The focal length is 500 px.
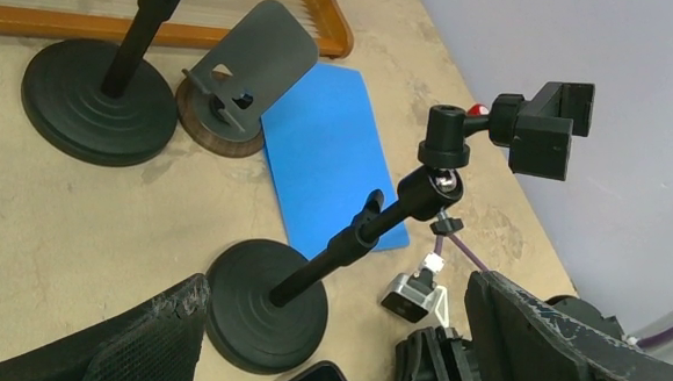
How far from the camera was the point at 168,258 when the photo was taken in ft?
1.286

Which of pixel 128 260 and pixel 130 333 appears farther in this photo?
pixel 128 260

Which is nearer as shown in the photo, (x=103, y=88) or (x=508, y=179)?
(x=103, y=88)

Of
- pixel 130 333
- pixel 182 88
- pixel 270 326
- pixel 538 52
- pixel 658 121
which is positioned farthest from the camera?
pixel 538 52

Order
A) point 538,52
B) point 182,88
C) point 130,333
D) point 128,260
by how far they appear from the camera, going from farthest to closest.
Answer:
point 538,52 > point 182,88 > point 128,260 > point 130,333

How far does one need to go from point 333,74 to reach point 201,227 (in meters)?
0.260

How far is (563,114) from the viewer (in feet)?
0.817

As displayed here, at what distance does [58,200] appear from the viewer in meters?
0.365

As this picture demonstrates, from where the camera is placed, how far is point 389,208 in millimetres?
290

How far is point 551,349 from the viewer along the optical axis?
94 mm

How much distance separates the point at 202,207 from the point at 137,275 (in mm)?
81

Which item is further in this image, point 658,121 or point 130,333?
point 658,121

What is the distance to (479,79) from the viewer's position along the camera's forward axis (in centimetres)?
86.5

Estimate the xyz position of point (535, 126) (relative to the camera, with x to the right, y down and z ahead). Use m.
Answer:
(0.085, -0.027, 0.207)

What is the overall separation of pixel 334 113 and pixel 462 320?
27.7 centimetres

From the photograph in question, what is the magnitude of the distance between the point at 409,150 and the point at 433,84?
0.167m

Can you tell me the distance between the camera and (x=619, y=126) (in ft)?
2.341

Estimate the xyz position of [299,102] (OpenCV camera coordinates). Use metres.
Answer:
(-0.038, -0.093, 0.536)

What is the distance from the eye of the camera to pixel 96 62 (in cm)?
41.1

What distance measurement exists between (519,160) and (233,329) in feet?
0.845

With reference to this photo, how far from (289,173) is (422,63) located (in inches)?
14.64

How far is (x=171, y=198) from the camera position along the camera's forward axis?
416mm

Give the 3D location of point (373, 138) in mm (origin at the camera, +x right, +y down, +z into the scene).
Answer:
(44, -61, 591)
